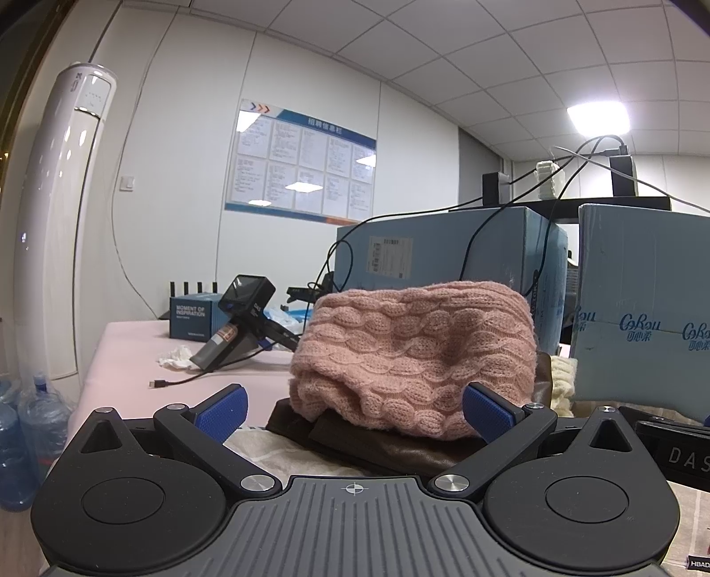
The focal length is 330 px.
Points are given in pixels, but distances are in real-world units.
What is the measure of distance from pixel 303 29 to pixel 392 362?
2570 mm

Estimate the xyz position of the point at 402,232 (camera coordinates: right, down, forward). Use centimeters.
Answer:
(8.2, -13.1, 58.5)

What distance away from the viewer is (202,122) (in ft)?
5.58

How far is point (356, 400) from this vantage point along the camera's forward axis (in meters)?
0.25

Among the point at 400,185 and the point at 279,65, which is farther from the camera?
the point at 400,185

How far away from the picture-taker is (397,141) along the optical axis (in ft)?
8.82

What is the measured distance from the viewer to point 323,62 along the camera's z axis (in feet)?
6.96

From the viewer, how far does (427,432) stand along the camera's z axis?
0.751 feet

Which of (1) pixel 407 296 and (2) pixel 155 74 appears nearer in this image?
(1) pixel 407 296

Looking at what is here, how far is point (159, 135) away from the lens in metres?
1.55

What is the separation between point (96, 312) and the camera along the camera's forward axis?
147.1 centimetres

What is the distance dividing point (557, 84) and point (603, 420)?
3126 millimetres

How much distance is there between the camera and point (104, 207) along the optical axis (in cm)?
142.4

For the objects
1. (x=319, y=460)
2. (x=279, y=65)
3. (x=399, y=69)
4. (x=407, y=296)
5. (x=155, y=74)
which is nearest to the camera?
(x=319, y=460)

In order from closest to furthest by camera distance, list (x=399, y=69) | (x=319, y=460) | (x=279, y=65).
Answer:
(x=319, y=460) < (x=279, y=65) < (x=399, y=69)

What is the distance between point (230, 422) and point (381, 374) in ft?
0.54

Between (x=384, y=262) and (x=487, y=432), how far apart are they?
0.53 m

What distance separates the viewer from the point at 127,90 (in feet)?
4.39

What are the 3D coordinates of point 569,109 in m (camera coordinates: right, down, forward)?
(2.016, -1.853, 2.249)

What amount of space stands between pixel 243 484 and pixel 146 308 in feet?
6.60

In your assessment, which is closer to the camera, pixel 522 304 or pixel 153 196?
pixel 522 304

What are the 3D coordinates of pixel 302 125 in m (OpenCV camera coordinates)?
(-0.398, -1.303, 2.135)

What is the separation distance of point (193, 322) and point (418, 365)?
564mm
